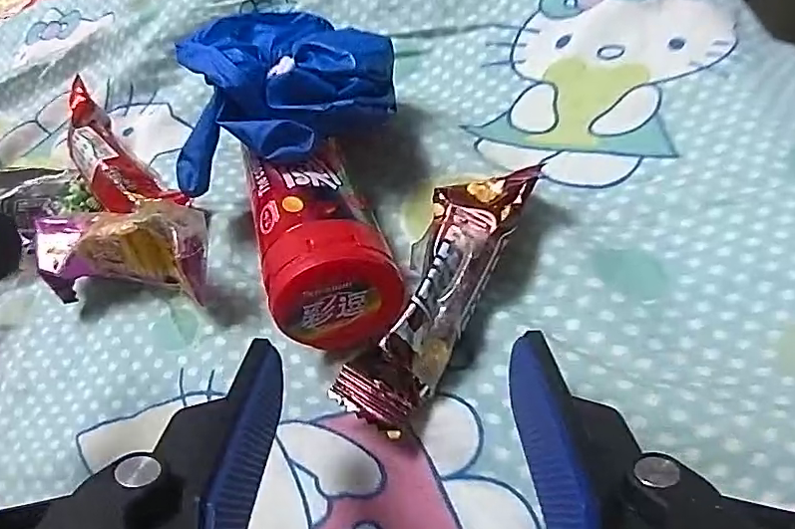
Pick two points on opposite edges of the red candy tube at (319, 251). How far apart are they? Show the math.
True size: about 3.3 cm
Edge pixels: (259, 260), (388, 242)
Apparent size = sqrt((388 - 259)^2 + (260 - 242)^2) = 130 px
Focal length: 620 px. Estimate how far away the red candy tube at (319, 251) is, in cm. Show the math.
Depth = focal length * true size / apparent size = 620 * 3.3 / 130 = 15.7 cm
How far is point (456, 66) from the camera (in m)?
0.236
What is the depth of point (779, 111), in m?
0.174
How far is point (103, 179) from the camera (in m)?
0.215
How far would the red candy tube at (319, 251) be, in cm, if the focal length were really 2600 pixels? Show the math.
Depth = focal length * true size / apparent size = 2600 * 3.3 / 130 = 66.0 cm
